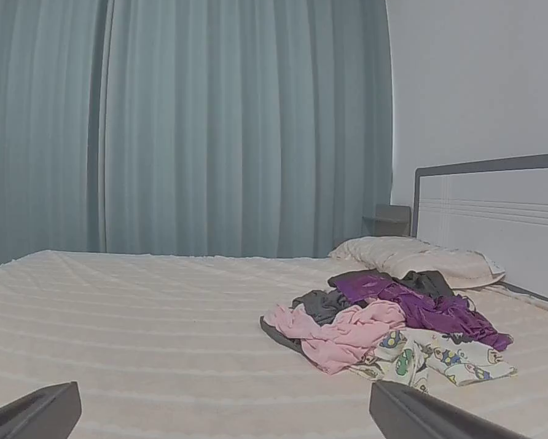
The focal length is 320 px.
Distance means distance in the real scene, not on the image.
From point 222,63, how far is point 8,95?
136.9 cm

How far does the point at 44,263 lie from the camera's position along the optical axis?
44.67 inches

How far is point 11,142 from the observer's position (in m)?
1.518

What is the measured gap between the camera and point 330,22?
180.4cm

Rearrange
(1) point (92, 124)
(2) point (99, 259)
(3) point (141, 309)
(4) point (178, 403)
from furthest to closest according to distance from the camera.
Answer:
(1) point (92, 124)
(2) point (99, 259)
(3) point (141, 309)
(4) point (178, 403)

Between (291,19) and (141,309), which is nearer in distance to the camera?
(141,309)

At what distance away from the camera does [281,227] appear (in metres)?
1.827

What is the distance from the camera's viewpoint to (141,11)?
1.601 metres

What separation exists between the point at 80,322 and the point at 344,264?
106.3cm

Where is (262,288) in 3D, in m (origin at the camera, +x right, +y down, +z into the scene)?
(-0.036, 0.222, 1.012)

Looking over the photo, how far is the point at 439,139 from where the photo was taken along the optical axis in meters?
1.464

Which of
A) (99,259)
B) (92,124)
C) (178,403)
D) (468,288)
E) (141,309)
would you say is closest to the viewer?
(178,403)

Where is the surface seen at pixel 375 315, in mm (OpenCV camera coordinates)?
(199, 184, 599)

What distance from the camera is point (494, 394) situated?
43.3cm

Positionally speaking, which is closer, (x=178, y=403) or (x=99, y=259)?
(x=178, y=403)

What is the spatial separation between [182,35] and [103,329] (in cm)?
169.3

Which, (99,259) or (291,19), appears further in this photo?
(291,19)

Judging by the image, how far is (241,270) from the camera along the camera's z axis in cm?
125.5

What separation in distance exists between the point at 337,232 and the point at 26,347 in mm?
1712

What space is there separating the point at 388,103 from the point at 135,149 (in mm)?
1541

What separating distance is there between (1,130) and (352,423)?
89.16 inches

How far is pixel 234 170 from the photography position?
1759 millimetres

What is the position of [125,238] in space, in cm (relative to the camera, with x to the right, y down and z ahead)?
(-84.0, 10.4, 168.1)
